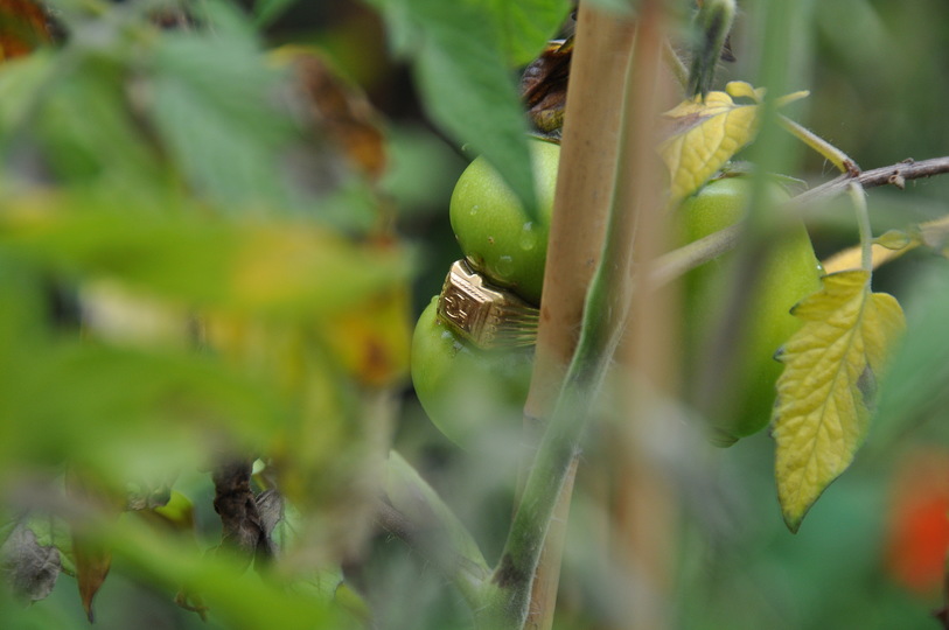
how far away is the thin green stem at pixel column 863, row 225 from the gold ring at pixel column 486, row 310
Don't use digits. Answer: nine centimetres
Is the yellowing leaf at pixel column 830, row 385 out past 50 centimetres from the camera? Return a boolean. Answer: false
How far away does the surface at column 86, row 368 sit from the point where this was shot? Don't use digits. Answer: seventeen centimetres
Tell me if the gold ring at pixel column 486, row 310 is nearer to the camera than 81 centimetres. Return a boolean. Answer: true
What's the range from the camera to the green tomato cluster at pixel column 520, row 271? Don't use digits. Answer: thirty-three centimetres
